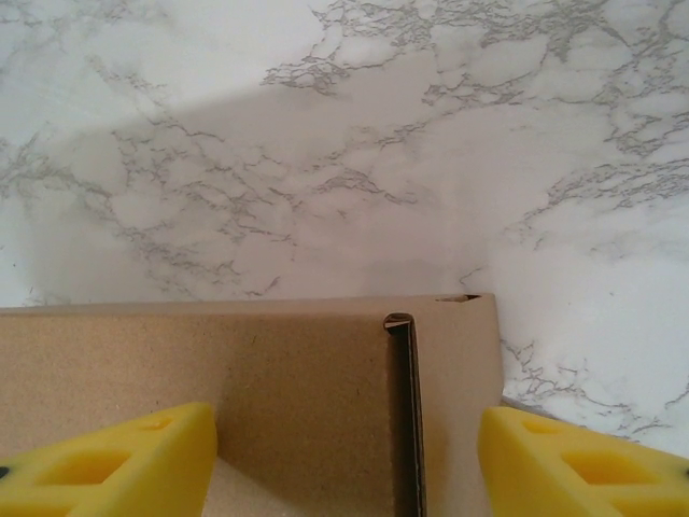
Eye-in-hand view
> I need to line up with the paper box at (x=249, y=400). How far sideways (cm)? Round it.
left 2 cm
